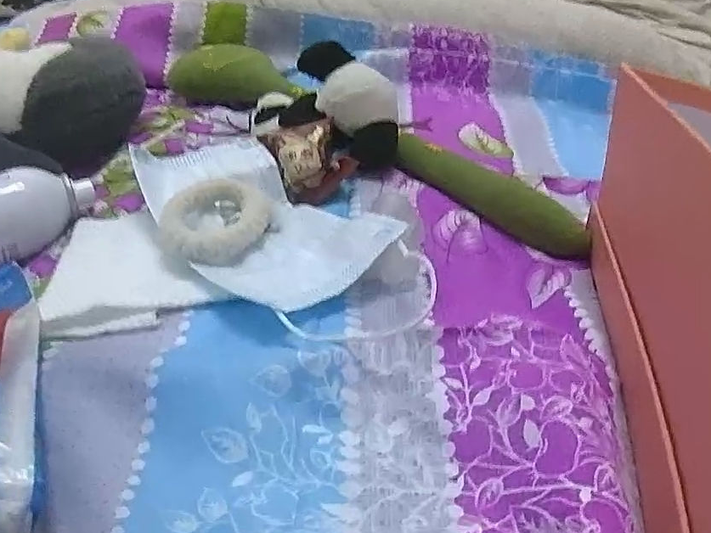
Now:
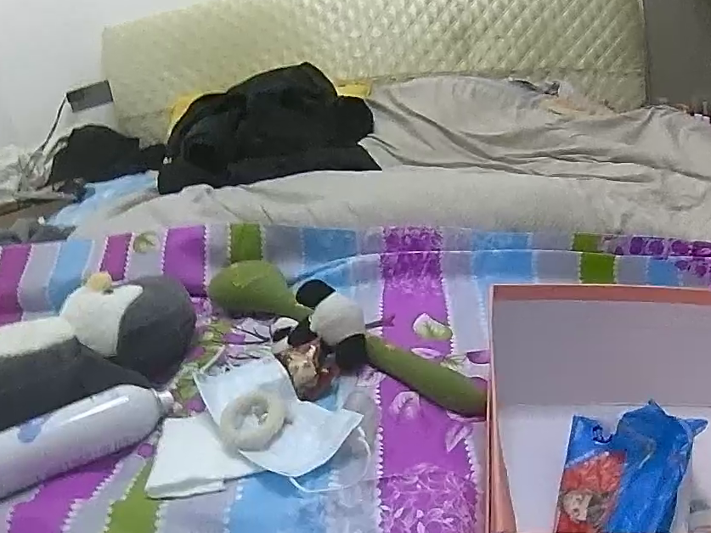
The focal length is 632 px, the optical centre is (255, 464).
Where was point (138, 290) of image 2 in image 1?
[64, 48]
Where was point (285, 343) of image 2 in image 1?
[276, 123]
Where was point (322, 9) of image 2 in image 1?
out of view
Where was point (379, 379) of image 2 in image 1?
[416, 190]
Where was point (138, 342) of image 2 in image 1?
[53, 113]
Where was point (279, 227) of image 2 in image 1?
[273, 11]
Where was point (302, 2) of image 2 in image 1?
out of view
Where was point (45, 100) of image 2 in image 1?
out of view
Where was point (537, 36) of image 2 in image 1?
out of view
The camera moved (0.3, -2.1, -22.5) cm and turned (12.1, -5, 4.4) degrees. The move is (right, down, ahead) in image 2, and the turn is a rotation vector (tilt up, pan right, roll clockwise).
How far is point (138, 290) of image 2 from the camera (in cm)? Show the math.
Match in image 1: (64, 48)
Lens distortion: too large to triangulate
Depth ~ 67.8 cm
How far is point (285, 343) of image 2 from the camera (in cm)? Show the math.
Match in image 1: (276, 123)
Lens distortion: too large to triangulate
Depth ~ 64.6 cm
